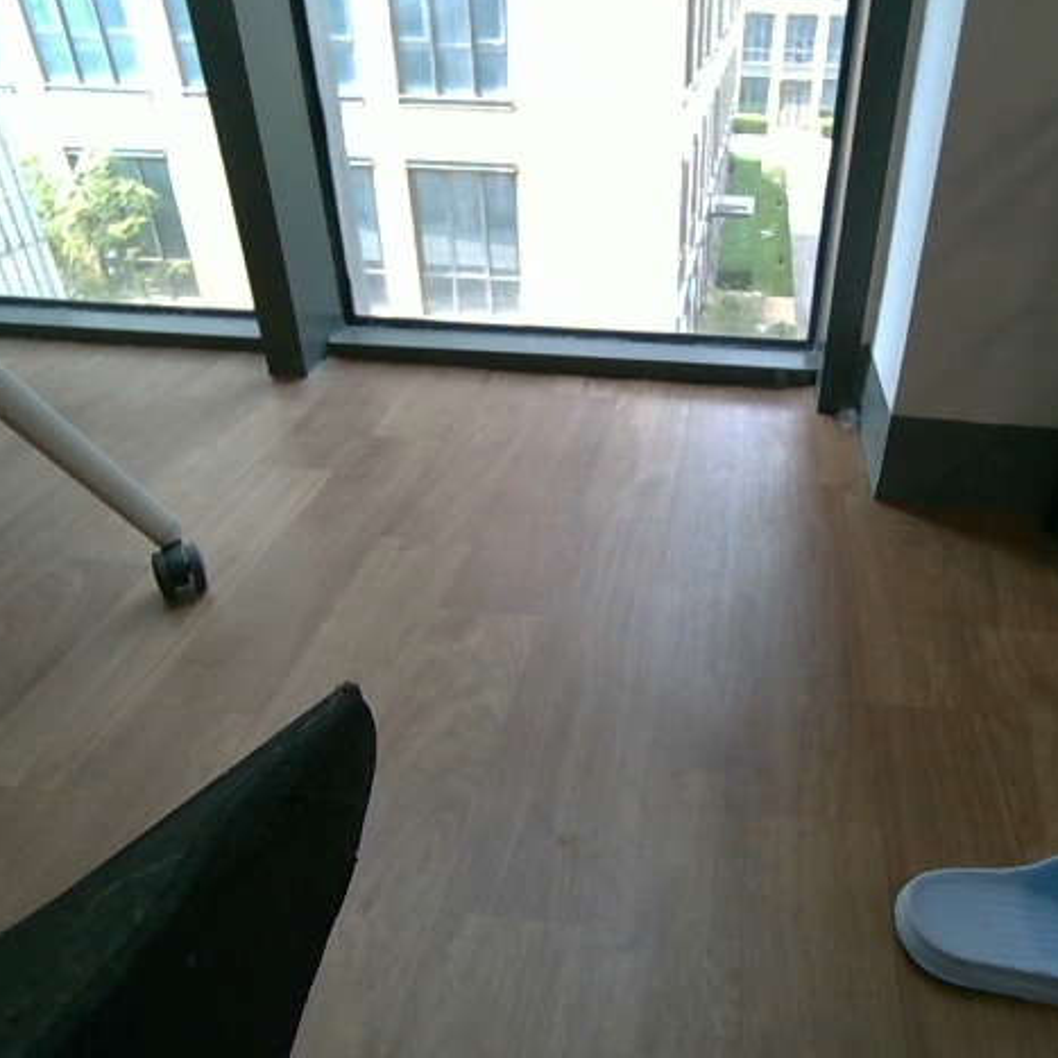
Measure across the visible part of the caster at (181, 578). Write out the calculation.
Actual size: about 6.0 cm
Edge pixels: (170, 544), (189, 600)
Size in pixels = sqrt((189 - 170)^2 + (600 - 544)^2) = 59 px
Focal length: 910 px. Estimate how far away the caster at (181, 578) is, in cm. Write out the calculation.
Distance = focal length * actual size / size in pixels = 910 * 6.0 / 59 = 92.5 cm
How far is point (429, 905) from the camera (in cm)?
62.1
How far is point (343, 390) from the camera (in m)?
1.387
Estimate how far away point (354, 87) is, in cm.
146.3
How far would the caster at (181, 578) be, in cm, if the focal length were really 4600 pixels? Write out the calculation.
Distance = focal length * actual size / size in pixels = 4600 * 6.0 / 59 = 467.8 cm
